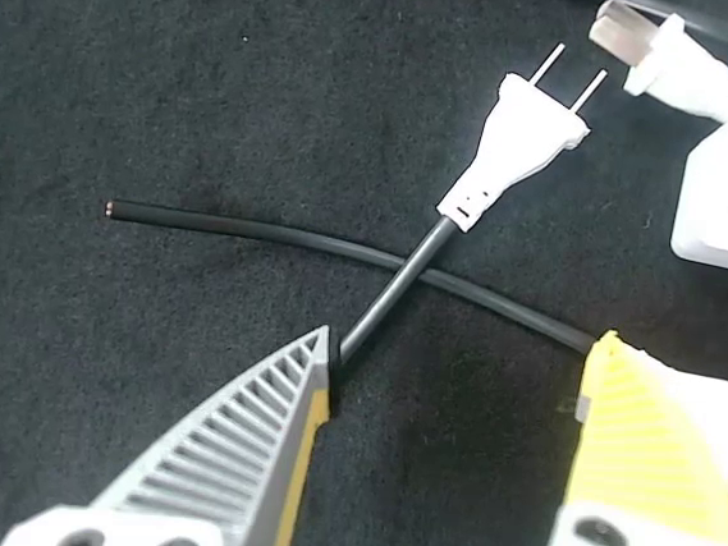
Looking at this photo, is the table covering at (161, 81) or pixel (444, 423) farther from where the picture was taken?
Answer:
table covering at (161, 81)
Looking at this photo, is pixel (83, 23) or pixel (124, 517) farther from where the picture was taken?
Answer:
pixel (83, 23)
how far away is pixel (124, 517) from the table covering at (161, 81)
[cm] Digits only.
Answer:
12.9
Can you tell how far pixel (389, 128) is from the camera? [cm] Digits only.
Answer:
15.5
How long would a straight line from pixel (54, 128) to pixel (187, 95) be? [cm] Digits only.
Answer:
4.2
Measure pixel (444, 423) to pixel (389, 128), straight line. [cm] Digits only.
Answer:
7.8
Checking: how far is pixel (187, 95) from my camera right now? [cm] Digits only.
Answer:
16.5
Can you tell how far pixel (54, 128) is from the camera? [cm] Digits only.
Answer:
17.0
